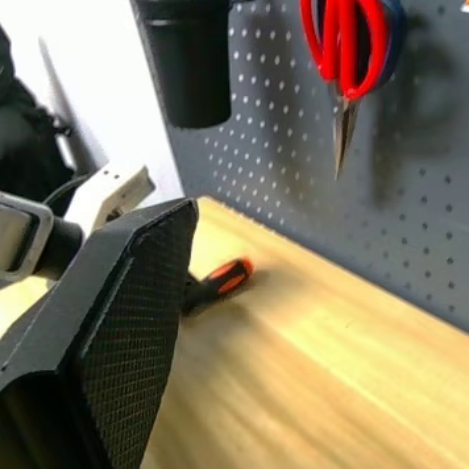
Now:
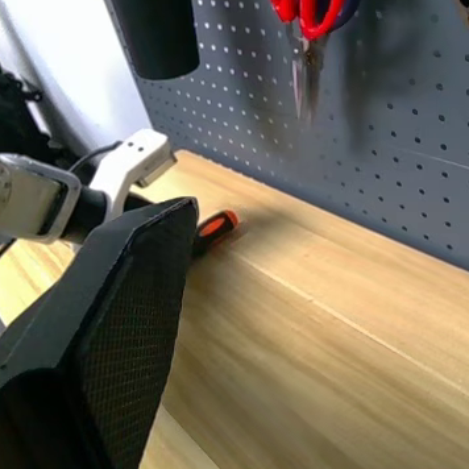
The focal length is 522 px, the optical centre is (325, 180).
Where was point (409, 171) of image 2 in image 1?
[438, 239]
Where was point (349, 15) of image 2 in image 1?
[385, 79]
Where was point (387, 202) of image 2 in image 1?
[413, 268]
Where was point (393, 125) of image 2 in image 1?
[424, 191]
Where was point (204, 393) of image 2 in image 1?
[210, 462]
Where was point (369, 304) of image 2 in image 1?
[389, 377]
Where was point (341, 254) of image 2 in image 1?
[362, 320]
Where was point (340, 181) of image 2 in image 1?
[364, 242]
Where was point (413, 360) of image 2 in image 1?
[434, 444]
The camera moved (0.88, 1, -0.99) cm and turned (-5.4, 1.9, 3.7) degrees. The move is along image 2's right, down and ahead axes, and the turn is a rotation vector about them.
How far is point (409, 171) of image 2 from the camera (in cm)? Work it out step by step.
Same point in image 1: (438, 239)
Lens distortion: small
Without the rotation = (438, 239) rotated by (5.4, -1.9, -3.7) degrees = (421, 183)
Parallax in x = 421 − 409 = 12 px
Pixels from centre = 421 − 325 = 96 px
Depth = (focal length × move right − pixels from centre × move ahead) ÷ parallax = (522 × 0.88 − 96 × (-0.99)) ÷ 12 = (459.36 − (-95.04)) ÷ 12 = 554.4 ÷ 12 = 46.2 cm
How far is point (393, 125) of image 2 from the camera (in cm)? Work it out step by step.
Same point in image 1: (424, 191)
Lens distortion: small
Without the rotation = (424, 191) rotated by (5.4, -1.9, -3.7) degrees = (405, 136)
Parallax in x = 405 − 393 = 12 px
Pixels from centre = 405 − 325 = 80 px
Depth = (focal length × move right − pixels from centre × move ahead) ÷ parallax = (522 × 0.88 − 80 × (-0.99)) ÷ 12 = (459.36 − (-79.2)) ÷ 12 = 538.56 ÷ 12 = 44.9 cm
